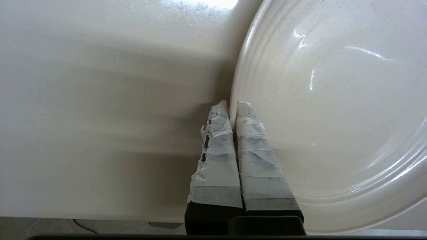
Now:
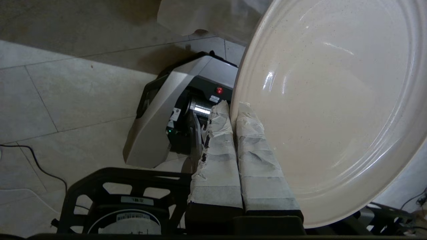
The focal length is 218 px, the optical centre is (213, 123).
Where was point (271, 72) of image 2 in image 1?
moved
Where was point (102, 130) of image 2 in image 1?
hidden
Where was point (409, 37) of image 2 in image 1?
out of view
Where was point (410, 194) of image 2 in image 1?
out of view
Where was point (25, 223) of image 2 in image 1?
out of view
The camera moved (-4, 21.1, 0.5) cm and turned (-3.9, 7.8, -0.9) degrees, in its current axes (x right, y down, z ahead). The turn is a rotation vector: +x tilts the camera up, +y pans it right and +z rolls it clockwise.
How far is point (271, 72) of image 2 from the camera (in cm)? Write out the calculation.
In image 1: it moved, so can't triangulate
Depth by eye ~ 12.2 cm
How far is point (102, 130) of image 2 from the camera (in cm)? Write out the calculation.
In image 1: hidden, so can't triangulate
Depth by eye ~ 114.3 cm
